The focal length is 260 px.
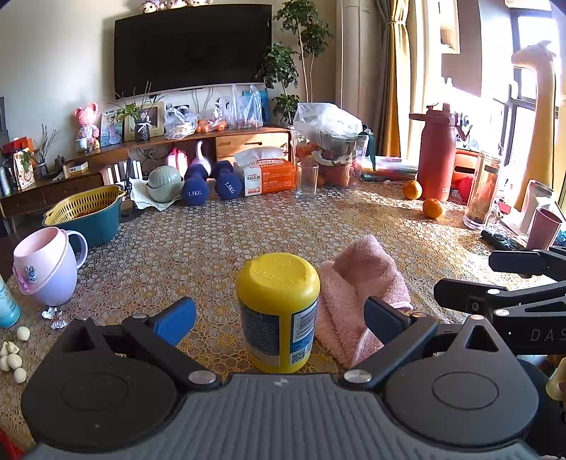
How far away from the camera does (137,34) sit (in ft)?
4.219

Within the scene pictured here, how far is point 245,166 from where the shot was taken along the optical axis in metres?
0.585

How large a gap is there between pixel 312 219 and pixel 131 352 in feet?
1.490

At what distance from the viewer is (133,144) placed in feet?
5.048

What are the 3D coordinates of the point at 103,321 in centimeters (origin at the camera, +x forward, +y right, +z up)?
(26.5, -22.1, -10.8)

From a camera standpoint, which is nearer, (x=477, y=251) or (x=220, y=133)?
(x=477, y=251)

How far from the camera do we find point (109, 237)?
1.391 ft

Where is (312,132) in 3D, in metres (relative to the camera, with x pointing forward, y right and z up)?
(0.596, 0.077, 0.247)

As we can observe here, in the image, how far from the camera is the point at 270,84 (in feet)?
5.405

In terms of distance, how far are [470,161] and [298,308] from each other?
0.768 metres

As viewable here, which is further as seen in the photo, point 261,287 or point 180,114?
point 180,114

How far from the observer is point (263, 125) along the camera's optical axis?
6.029 feet

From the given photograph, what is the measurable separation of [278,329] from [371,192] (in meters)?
0.563

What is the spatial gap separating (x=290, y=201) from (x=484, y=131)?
2.376 meters

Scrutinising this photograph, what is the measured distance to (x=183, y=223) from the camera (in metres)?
0.496

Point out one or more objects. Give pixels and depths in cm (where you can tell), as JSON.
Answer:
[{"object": "low brown wooden sideboard", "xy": [247, 140], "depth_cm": 168.3}, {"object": "dark-framed window", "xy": [527, 88]}]

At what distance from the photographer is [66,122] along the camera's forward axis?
1.472 m

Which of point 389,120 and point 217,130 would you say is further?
point 217,130
